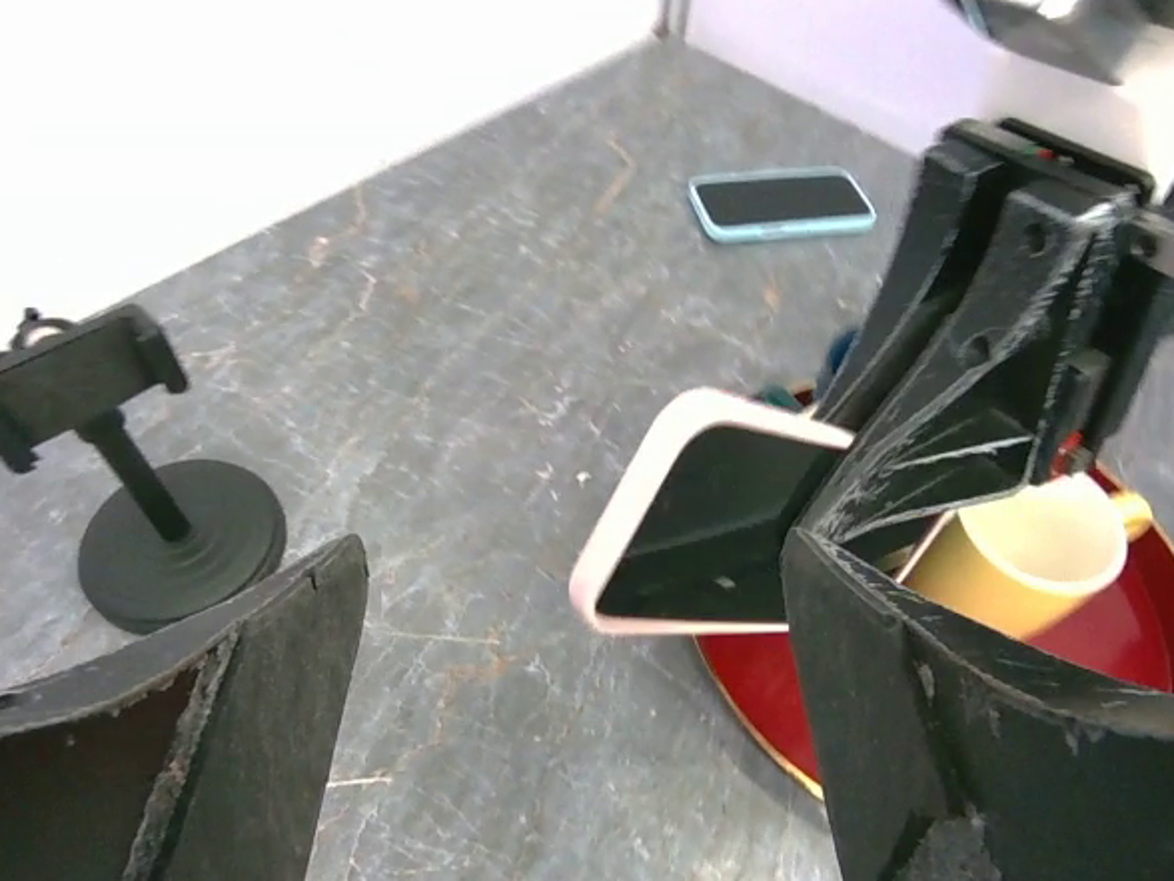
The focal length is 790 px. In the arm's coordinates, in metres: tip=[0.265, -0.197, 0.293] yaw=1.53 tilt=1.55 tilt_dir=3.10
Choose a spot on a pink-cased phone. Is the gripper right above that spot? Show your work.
Pink-cased phone: pixel (703, 408)
Spot straight below the gripper: (564, 863)
Error right in the picture ~ 0.033 m
Error up in the picture ~ 0.056 m
Picture right, in the arm's axes = (cos(yaw), sin(yaw)) = (cos(1.53), sin(1.53)) = (0.041, 0.999)
Picture up, in the arm's axes = (-sin(yaw), cos(yaw)) = (-0.999, 0.041)
Move = error right * picture right + error up * picture up = 0.033 * (0.041, 0.999) + 0.056 * (-0.999, 0.041) = (-0.055, 0.035) m
Goal = tip + move = (0.265, -0.197) + (-0.055, 0.035) = (0.210, -0.162) m
Distance to move = sqrt((-0.055)**2 + 0.035**2) = 0.065 m
Lined up (within 0.02 m)? 0.065 >= 0.02, so no
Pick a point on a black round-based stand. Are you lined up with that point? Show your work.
Black round-based stand: pixel (144, 582)
Spot straight below the gripper: (564, 863)
Error right in the picture ~ -0.233 m
Error up in the picture ~ 0.132 m
Picture right, in the arm's axes = (cos(yaw), sin(yaw)) = (cos(1.53), sin(1.53)) = (0.041, 0.999)
Picture up, in the arm's axes = (-sin(yaw), cos(yaw)) = (-0.999, 0.041)
Move = error right * picture right + error up * picture up = -0.233 * (0.041, 0.999) + 0.132 * (-0.999, 0.041) = (-0.141, -0.227) m
Goal = tip + move = (0.265, -0.197) + (-0.141, -0.227) = (0.124, -0.424) m
Distance to move = sqrt((-0.141)**2 + (-0.227)**2) = 0.267 m
Lined up (within 0.02 m)? 0.267 >= 0.02, so no
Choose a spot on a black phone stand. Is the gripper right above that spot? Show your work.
Black phone stand: pixel (188, 532)
Spot straight below the gripper: (564, 863)
Error right in the picture ~ -0.217 m
Error up in the picture ~ 0.163 m
Picture right, in the arm's axes = (cos(yaw), sin(yaw)) = (cos(1.53), sin(1.53)) = (0.041, 0.999)
Picture up, in the arm's axes = (-sin(yaw), cos(yaw)) = (-0.999, 0.041)
Move = error right * picture right + error up * picture up = -0.217 * (0.041, 0.999) + 0.163 * (-0.999, 0.041) = (-0.172, -0.210) m
Goal = tip + move = (0.265, -0.197) + (-0.172, -0.210) = (0.093, -0.407) m
Distance to move = sqrt((-0.172)**2 + (-0.210)**2) = 0.271 m
Lined up (within 0.02 m)? 0.271 >= 0.02, so no
